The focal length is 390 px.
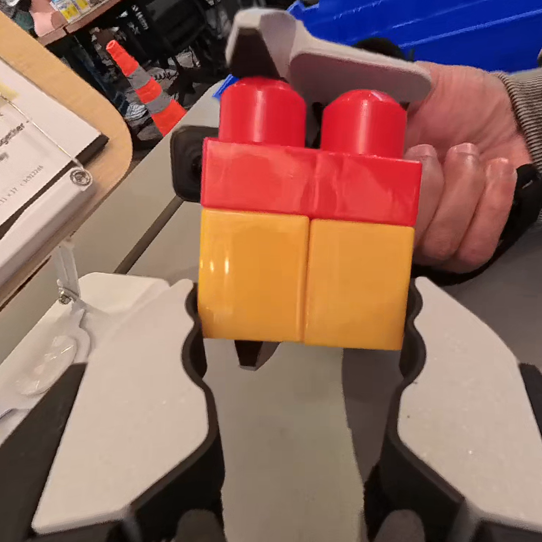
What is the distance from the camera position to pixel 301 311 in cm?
11.5

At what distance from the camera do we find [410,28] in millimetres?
445

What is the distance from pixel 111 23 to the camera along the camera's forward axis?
2770mm

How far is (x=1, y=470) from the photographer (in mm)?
68

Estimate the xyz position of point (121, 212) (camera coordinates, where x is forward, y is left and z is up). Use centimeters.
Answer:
(56.4, 19.7, 7.3)

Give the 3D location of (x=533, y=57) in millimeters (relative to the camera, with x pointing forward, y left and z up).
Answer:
(271, -183, 144)

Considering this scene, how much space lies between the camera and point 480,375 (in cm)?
8.0

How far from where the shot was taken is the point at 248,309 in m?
0.116

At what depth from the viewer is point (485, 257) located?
175 mm

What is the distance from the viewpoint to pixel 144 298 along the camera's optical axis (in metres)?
0.389

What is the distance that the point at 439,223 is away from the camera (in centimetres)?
17.1
